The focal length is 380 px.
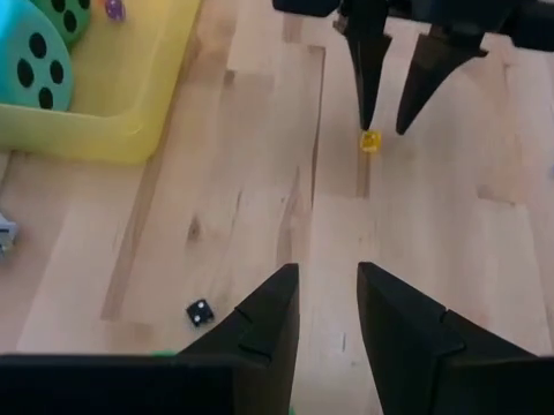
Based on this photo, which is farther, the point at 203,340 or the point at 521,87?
the point at 521,87

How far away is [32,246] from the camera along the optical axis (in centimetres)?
25.8

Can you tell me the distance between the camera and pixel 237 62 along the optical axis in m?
0.334

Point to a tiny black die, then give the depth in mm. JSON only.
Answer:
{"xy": [199, 311], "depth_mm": 235}

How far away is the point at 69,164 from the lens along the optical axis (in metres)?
0.284

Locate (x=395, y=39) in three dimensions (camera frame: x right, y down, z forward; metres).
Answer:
(0.115, -0.163, 0.357)

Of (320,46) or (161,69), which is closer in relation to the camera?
(161,69)

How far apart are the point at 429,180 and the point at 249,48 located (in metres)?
0.197

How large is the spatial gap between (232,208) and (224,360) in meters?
0.242

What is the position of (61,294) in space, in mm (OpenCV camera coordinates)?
(-138, 56, 245)

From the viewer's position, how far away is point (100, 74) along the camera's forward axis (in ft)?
1.052

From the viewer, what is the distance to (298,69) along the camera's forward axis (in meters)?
0.334

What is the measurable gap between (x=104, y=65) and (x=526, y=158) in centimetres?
36.8

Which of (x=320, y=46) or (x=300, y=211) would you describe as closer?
(x=300, y=211)

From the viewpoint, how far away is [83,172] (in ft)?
0.925

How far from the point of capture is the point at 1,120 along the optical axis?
0.799 ft

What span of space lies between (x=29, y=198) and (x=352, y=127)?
0.249 m

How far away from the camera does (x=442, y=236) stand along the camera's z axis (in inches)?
10.73
